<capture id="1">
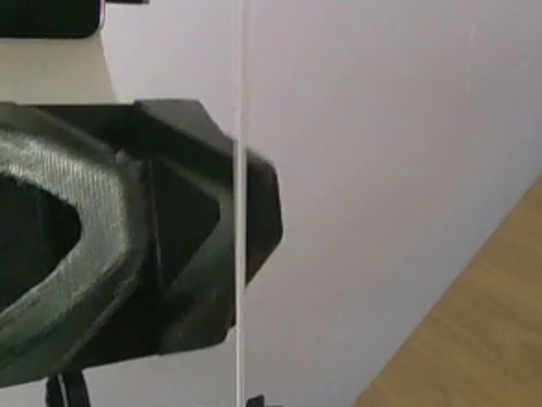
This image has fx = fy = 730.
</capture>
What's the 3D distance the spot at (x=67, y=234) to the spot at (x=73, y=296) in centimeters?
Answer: 4.0 cm.
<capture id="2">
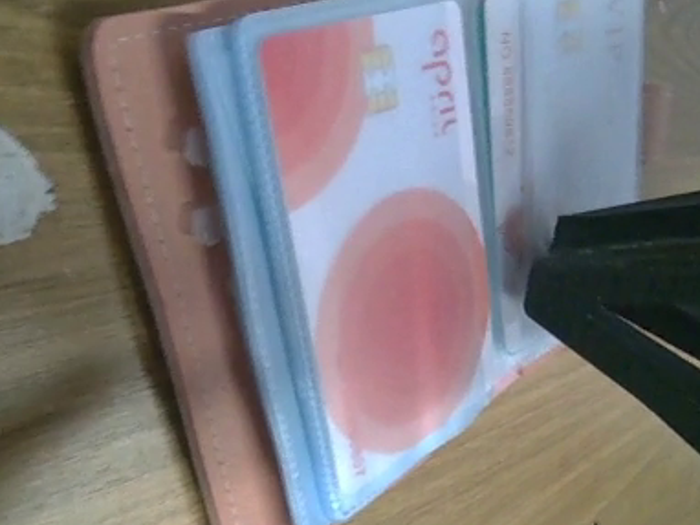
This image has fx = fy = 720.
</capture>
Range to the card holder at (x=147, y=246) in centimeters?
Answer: 11.1 cm.
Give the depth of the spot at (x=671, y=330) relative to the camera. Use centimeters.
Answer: 18.6 cm.
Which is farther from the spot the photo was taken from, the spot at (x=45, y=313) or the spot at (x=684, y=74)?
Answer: The spot at (x=684, y=74).
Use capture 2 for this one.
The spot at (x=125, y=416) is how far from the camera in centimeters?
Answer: 11.5 cm.
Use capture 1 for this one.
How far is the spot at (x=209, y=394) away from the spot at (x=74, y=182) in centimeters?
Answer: 66.8 cm.
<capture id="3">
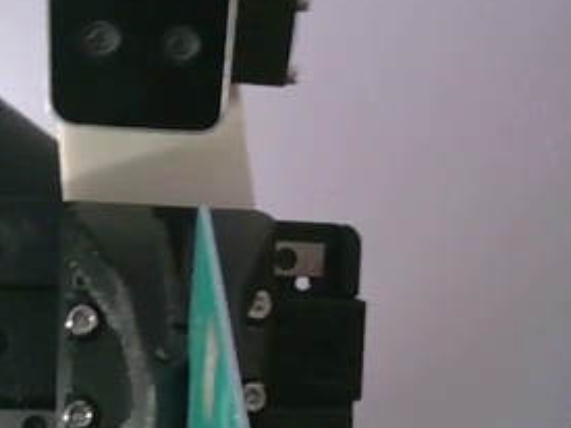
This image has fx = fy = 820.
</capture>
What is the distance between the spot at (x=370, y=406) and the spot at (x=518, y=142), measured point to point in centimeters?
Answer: 28.4 cm.
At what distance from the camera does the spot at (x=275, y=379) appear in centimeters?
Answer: 19.6 cm.
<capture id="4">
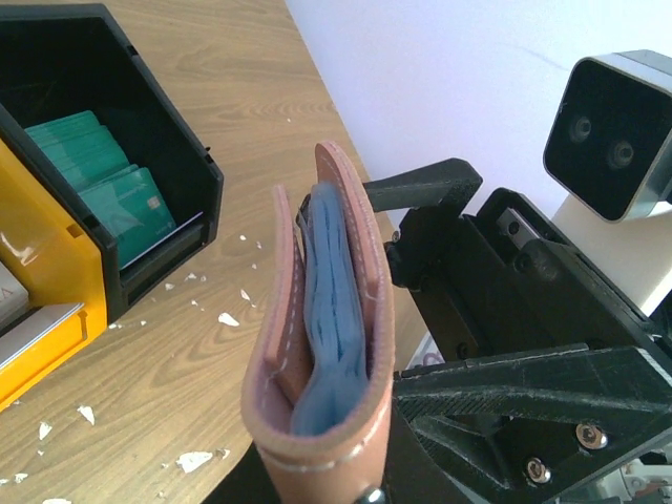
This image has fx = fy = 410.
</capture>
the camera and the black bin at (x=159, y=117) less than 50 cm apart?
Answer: Yep.
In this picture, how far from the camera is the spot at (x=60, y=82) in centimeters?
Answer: 30.6 cm.
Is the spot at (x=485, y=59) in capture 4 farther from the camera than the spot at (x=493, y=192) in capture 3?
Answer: Nope.
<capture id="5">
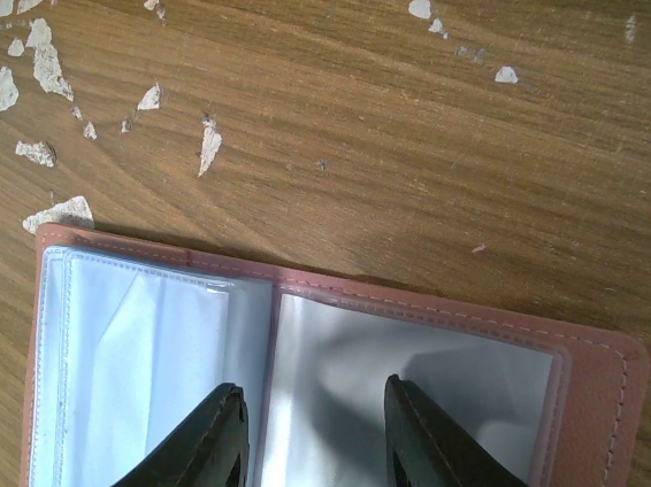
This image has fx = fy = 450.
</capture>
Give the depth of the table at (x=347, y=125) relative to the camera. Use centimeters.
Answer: 10.2 cm.
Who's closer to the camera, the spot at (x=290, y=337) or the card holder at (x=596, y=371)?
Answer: The card holder at (x=596, y=371).
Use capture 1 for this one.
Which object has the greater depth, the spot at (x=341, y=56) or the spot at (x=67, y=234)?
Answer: The spot at (x=341, y=56).
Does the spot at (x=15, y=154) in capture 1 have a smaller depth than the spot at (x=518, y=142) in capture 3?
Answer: Yep.
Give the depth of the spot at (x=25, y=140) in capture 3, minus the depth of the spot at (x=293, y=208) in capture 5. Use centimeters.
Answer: 15.7 cm.
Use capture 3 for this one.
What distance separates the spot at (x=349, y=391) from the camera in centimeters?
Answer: 20.0 cm.
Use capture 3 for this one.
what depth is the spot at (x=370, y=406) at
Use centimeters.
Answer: 75.8 cm.
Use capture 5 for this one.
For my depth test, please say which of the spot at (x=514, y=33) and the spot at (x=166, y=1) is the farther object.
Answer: The spot at (x=166, y=1).
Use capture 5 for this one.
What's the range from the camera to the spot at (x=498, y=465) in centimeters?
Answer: 6.0 cm.
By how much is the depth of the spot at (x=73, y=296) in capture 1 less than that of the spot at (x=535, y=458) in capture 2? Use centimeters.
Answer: 8.3 cm.
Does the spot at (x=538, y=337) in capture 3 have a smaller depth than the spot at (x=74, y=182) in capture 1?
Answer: Nope.
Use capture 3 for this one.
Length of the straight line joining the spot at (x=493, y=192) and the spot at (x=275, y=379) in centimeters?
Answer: 61.6 cm.
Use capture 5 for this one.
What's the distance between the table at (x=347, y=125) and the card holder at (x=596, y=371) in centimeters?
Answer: 7.1 cm.
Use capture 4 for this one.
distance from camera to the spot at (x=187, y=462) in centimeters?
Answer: 30.4 cm.
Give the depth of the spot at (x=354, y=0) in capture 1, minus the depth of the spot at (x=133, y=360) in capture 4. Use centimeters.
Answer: 44.6 cm.
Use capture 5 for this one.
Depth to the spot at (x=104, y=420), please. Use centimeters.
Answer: 11.6 cm.
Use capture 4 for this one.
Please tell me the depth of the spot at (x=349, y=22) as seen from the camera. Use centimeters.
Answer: 68.9 cm.
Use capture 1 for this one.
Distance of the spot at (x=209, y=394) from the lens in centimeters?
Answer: 76.2 cm.
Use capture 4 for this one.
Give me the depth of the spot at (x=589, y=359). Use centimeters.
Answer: 10.7 cm.
